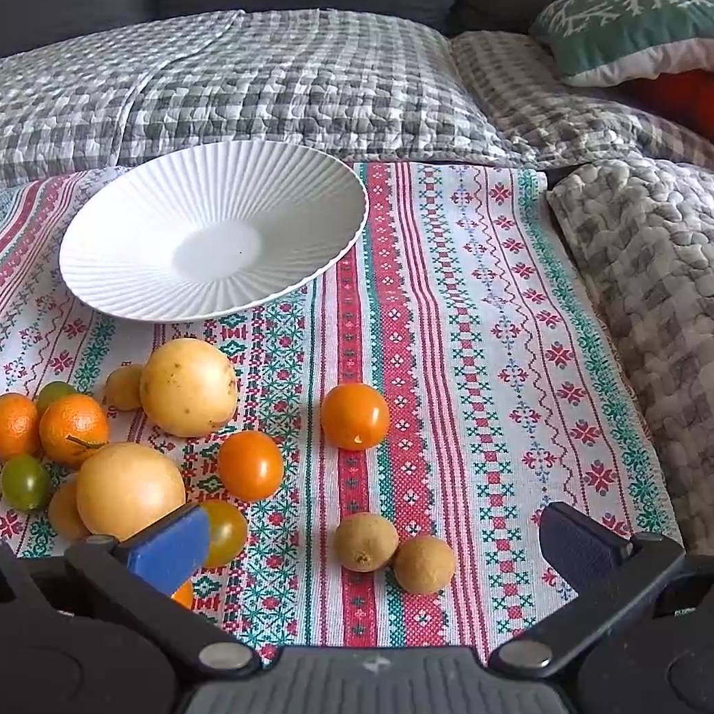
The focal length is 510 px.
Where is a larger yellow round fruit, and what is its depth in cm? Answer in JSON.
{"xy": [186, 382], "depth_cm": 22.7}
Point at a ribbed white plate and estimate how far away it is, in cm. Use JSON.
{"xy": [206, 231], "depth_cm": 35.3}
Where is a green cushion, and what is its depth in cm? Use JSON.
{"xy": [665, 22], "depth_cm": 35.2}
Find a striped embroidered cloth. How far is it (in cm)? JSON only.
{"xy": [456, 305], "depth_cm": 30.5}
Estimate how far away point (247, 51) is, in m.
0.513
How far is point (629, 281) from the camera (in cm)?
32.0
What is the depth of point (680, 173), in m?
0.347
